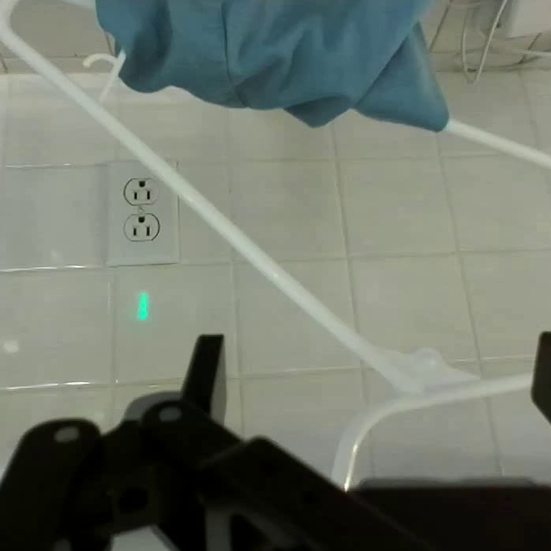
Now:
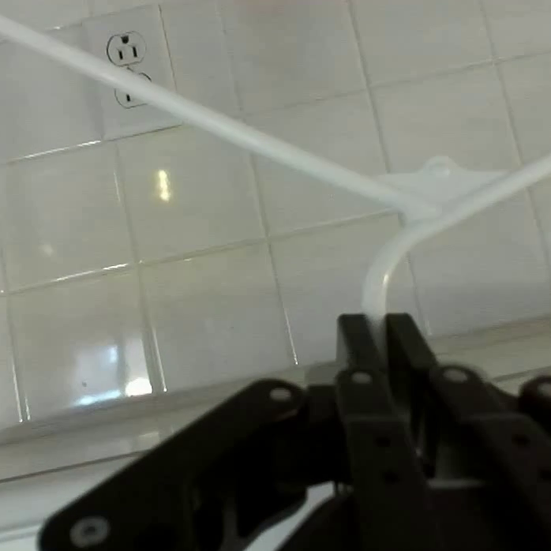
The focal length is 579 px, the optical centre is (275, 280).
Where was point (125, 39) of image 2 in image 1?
[141, 183]
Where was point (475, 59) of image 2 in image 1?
[442, 248]
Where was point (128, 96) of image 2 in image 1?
[135, 231]
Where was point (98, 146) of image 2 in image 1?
[99, 270]
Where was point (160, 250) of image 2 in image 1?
[136, 374]
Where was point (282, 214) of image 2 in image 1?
[256, 357]
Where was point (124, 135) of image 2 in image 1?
[124, 264]
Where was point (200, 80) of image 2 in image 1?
[201, 227]
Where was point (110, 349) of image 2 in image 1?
hidden
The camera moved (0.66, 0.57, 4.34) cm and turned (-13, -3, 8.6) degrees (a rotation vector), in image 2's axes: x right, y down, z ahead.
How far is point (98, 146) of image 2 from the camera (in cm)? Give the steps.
In image 1: (99, 270)
Lens distortion: small
Corrected for the turn = (99, 270) rotated by (13, 3, -8.6) degrees = (118, 162)
Parallax in x = 118 − 98 = 20 px
Pixels from centre = 118 − 275 = -157 px
Depth = (focal length × move right − pixels from centre × move ahead) / parallax = (579 × 0.66 − (-157) × 4.34) / 20 = (382.14 − (-681.38)) / 20 = 1063.52 / 20 = 53.2 cm
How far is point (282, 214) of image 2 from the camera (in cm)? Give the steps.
In image 1: (256, 357)
Lens distortion: small
Corrected for the turn = (256, 357) rotated by (13, 3, -8.6) degrees = (288, 225)
Parallax in y = 225 − 214 = 11 px
Pixels from centre = 225 − 280 = -55 px
Depth = (focal length × move down − pixels from centre × move ahead) / parallax = (579 × 0.57 − (-55) × 4.34) / 11 = (330.03 − (-238.7)) / 11 = 568.73 / 11 = 51.7 cm
